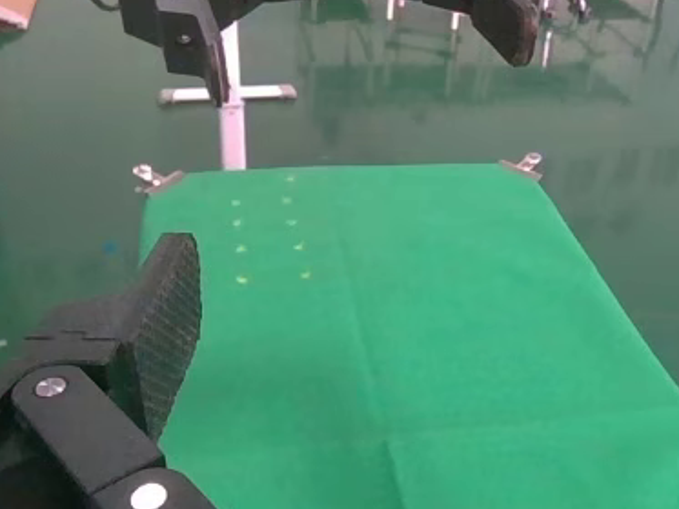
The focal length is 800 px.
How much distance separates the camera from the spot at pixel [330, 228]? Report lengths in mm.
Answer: 1387 mm
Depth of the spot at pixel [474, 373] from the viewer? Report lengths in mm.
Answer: 1082 mm
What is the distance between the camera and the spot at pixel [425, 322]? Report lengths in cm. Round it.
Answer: 117 cm
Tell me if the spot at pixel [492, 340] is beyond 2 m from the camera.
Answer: No
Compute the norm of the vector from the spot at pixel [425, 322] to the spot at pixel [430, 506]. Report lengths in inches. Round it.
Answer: 13 in
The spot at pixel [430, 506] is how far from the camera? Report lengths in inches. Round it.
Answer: 36 in
